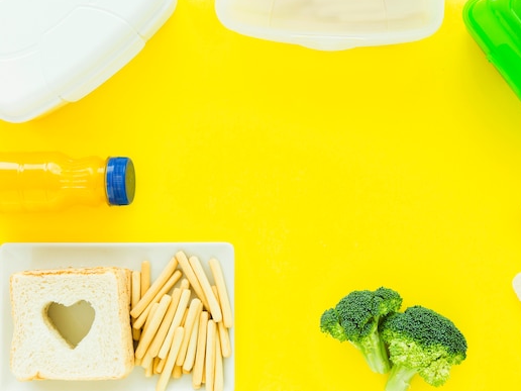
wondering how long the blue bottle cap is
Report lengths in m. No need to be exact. 0.04 m.
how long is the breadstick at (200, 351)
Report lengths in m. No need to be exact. 0.07 m.
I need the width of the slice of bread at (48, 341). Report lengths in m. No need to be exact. 0.10 m.
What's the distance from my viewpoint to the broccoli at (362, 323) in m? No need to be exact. 0.85 m.
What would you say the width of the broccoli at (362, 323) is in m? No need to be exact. 0.07 m.
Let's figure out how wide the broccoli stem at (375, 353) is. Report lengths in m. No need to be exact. 0.02 m.
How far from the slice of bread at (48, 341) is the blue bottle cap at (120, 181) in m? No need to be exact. 0.15 m.
